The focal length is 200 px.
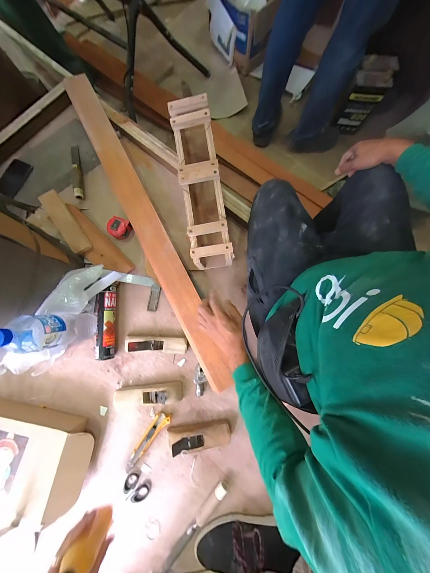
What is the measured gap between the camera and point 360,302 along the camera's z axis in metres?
0.219

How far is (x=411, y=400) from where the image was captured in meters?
0.127

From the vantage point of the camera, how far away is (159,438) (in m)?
0.555

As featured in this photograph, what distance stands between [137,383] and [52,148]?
78.8cm

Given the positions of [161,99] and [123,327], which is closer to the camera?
[123,327]

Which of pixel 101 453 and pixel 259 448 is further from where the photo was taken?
pixel 101 453

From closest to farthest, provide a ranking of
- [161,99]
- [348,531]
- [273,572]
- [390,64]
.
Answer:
1. [348,531]
2. [273,572]
3. [390,64]
4. [161,99]

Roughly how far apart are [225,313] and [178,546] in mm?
614

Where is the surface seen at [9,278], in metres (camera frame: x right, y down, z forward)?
(-0.426, -0.018, 0.409)

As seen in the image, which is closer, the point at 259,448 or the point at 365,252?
the point at 259,448

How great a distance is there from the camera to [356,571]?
0.370 feet

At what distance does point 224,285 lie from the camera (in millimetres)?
606

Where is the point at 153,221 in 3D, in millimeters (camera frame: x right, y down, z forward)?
(-189, -203, 603)

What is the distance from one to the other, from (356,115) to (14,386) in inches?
66.32

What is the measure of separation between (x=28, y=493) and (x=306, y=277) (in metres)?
0.797

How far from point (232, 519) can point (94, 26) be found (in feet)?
5.477

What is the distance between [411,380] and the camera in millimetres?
133

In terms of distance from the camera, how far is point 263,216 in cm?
51.5

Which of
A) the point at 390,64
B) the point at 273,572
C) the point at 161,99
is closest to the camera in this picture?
the point at 273,572

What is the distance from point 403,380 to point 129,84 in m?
1.324

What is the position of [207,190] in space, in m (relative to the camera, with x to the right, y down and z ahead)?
(-0.021, -0.290, 0.585)

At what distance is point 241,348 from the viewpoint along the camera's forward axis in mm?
454

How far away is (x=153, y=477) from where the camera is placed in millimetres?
540
